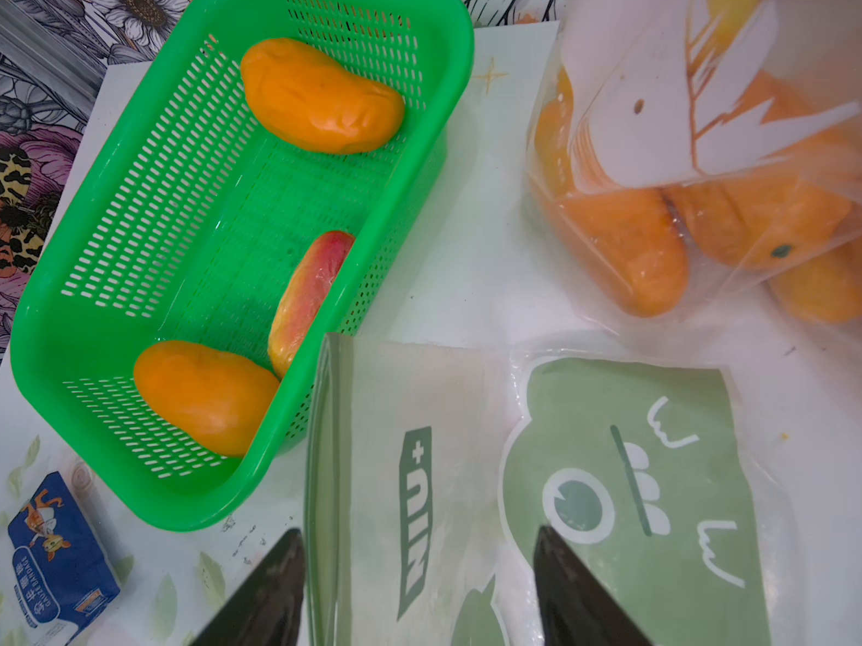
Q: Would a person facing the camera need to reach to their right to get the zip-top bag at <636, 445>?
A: no
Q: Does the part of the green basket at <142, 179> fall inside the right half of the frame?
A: no
